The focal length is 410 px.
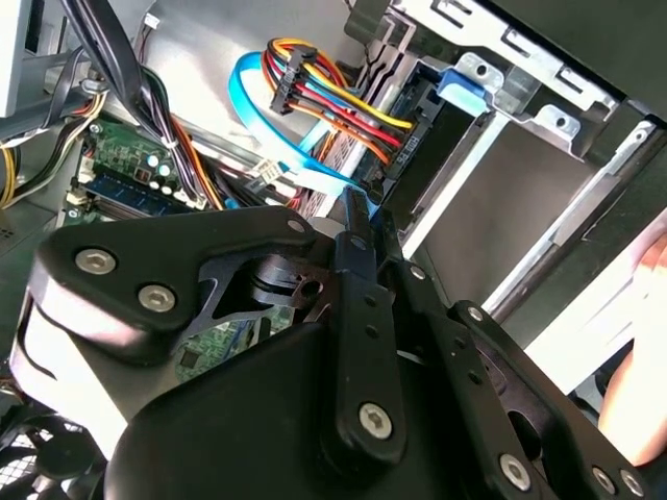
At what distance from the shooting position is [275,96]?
14.9 cm

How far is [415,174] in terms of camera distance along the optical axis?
0.161m

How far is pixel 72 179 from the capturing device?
0.924 feet

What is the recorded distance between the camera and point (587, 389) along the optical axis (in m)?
0.621

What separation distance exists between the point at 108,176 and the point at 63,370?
25.8 centimetres

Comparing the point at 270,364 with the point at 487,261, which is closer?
the point at 270,364

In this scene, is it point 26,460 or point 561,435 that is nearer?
point 561,435

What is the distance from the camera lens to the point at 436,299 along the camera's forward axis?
11.4cm

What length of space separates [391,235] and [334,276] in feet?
0.136

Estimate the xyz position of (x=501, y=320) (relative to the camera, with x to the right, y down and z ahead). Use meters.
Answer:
(0.071, 0.030, 0.172)

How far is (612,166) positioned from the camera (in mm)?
144

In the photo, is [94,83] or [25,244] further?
[25,244]

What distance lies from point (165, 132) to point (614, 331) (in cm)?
43.5

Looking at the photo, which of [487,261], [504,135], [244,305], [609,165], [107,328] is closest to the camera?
[107,328]

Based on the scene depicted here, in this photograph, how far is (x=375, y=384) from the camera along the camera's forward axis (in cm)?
7.1

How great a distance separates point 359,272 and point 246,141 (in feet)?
0.745

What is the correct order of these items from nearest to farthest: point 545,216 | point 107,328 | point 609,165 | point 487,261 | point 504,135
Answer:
point 107,328 → point 609,165 → point 545,216 → point 487,261 → point 504,135

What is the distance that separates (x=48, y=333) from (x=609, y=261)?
0.177m

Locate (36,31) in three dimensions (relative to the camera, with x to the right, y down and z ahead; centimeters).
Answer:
(-18.4, -13.4, 25.4)

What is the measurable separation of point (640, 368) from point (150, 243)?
481mm

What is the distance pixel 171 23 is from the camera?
266 mm

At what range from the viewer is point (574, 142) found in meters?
0.148

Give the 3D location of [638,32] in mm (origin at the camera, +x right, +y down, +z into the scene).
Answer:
(89, -63, 119)
